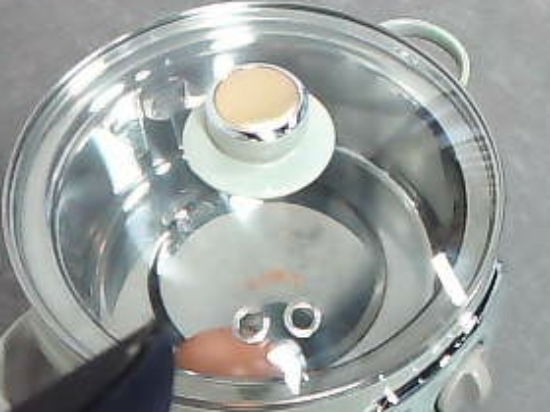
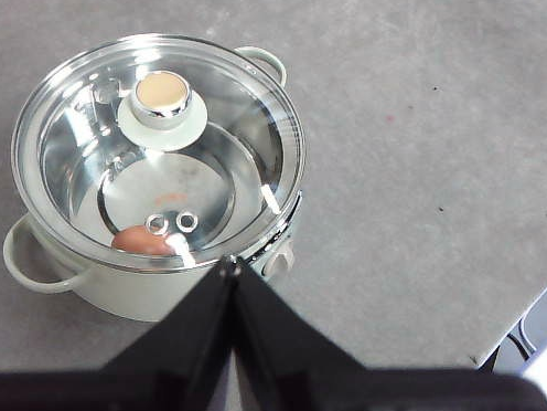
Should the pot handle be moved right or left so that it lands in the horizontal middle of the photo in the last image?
Right
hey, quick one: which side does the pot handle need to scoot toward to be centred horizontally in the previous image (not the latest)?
Left
